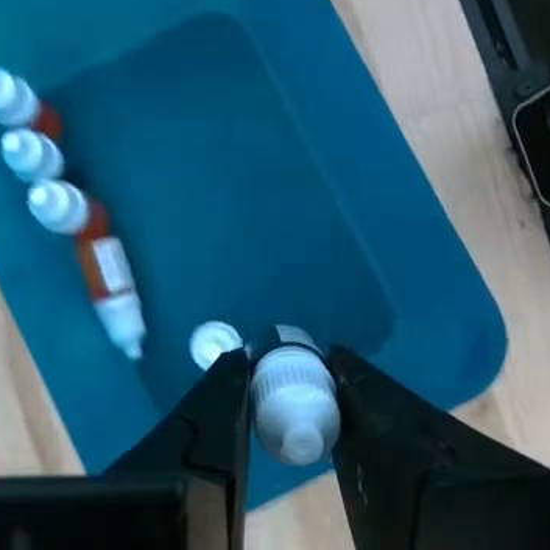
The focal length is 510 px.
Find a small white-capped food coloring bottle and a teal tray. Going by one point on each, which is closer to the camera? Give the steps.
Small white-capped food coloring bottle: at (295, 421), depth: about 7.8 cm
Teal tray: at (246, 175), depth: about 21.3 cm
Depths: 7.8 < 21.3
Answer: small white-capped food coloring bottle
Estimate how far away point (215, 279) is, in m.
0.211
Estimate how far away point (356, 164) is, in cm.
21.1
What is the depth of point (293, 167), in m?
0.213
